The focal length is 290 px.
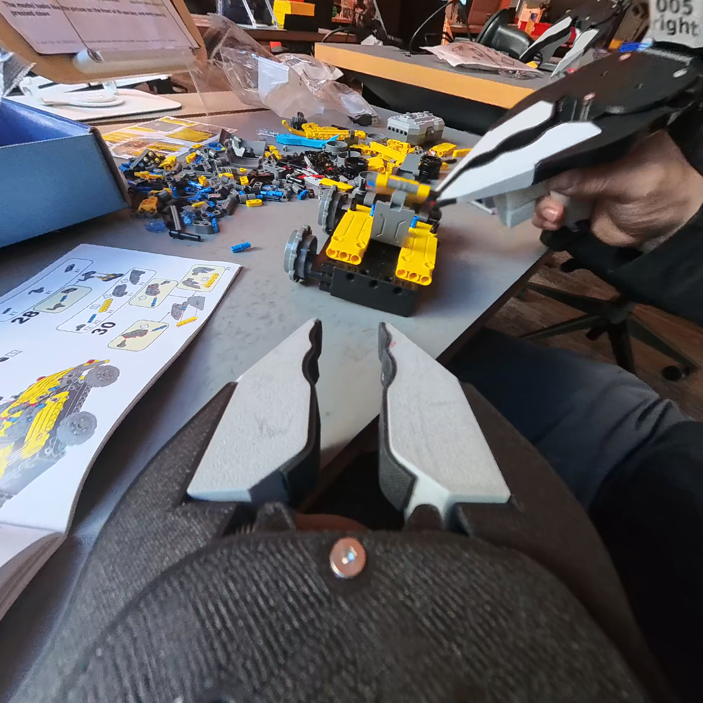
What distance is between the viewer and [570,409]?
276 millimetres

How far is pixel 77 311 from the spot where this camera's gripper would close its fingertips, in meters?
0.17

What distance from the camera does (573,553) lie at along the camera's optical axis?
0.05 meters

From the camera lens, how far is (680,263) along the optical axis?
0.26 metres

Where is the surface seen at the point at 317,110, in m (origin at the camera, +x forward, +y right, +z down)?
(0.531, -0.061, -0.433)

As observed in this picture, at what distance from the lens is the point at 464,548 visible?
0.167ft

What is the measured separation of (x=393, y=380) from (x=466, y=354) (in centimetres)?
27.9

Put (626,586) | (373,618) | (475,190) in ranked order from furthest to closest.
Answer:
(475,190) > (626,586) > (373,618)

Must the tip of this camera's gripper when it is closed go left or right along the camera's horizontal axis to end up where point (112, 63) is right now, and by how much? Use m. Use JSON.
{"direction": "left", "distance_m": 0.306}

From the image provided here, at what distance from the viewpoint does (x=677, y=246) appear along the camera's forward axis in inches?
9.96

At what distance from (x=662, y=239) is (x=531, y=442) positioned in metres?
0.21

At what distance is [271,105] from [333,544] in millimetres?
617

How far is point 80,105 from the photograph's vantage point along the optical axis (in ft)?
1.51

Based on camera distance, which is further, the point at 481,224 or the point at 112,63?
the point at 112,63

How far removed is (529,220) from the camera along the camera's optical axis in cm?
33.9

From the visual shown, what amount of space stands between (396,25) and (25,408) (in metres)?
1.15

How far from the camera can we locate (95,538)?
0.362 feet

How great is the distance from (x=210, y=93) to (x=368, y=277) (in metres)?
0.72

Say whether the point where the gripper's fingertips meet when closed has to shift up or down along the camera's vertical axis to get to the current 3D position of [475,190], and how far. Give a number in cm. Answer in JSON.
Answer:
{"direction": "up", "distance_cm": 10.0}

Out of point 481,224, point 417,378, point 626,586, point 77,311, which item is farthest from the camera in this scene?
point 481,224

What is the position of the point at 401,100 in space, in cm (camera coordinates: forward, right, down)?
(67.8, 11.4, -57.7)

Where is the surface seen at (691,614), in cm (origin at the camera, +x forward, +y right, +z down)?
(13.1, 15.0, 11.6)

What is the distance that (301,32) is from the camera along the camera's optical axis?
5.315ft

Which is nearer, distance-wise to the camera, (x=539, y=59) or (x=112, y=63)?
(x=112, y=63)

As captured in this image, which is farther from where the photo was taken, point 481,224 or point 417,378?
point 481,224

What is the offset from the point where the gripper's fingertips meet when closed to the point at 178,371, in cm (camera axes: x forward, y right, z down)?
(1.0, -9.5, 2.6)

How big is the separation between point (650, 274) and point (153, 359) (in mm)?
408
